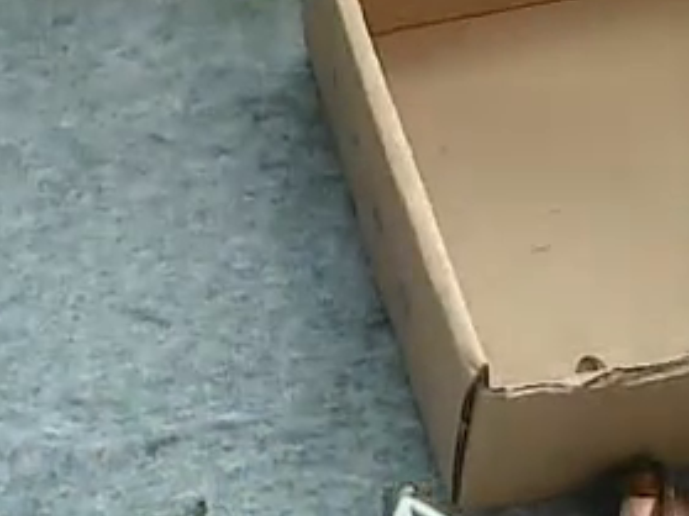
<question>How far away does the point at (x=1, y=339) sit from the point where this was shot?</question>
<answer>0.261 m.</answer>
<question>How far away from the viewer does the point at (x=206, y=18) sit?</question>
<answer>0.336 m.</answer>
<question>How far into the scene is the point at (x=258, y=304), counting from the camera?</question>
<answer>0.265 m.</answer>
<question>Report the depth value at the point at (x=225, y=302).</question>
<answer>0.266 m.</answer>
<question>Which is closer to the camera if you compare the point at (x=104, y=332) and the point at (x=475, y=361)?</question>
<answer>The point at (x=475, y=361).</answer>
